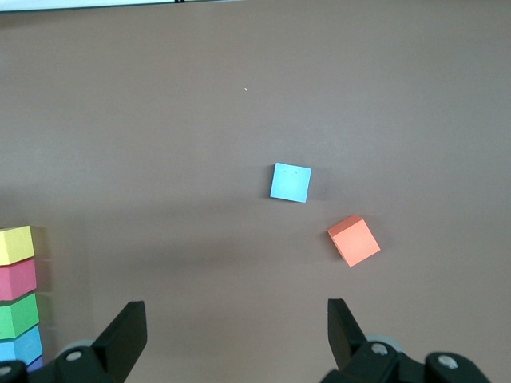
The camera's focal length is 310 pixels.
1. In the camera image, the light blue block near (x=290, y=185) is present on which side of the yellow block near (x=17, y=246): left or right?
right
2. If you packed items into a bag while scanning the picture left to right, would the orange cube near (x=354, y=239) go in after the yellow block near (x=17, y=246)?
yes
